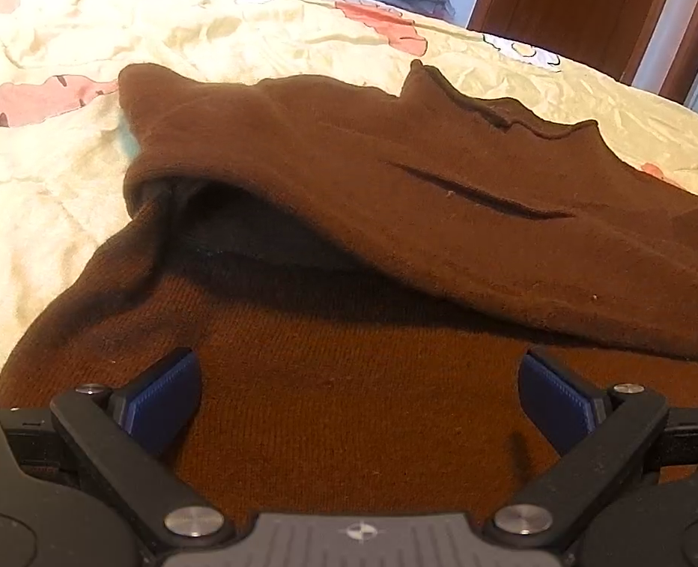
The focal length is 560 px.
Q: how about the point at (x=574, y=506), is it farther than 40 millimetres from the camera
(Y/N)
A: Y.
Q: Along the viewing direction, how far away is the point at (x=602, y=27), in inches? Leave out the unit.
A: 90.1
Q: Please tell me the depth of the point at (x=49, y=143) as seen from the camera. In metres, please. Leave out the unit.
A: 0.222
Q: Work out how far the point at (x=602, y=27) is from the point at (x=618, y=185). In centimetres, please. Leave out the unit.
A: 248.4
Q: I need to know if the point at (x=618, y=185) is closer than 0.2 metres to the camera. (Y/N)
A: N.
